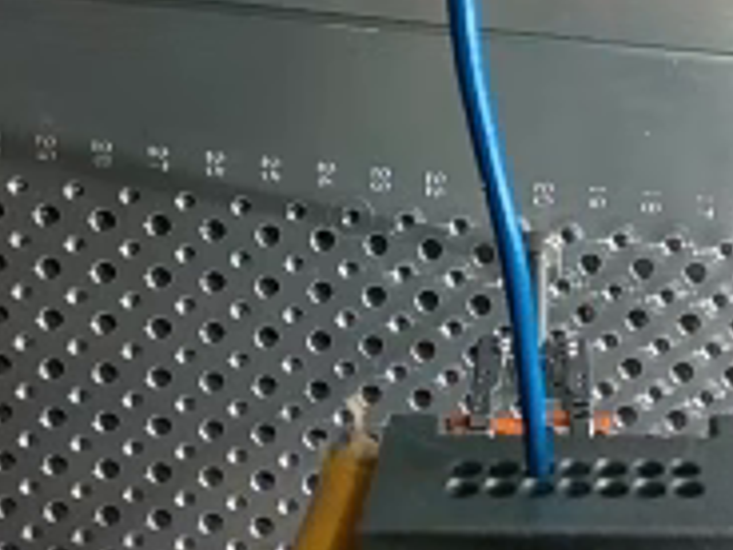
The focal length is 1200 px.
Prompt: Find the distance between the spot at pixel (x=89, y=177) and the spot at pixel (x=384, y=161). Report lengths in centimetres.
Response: 10.7

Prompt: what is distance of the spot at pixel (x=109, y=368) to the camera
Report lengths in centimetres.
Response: 48.2

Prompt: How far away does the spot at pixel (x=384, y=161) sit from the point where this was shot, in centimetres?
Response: 44.2

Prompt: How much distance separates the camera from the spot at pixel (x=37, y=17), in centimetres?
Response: 44.5

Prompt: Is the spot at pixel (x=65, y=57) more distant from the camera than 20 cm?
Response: Yes.

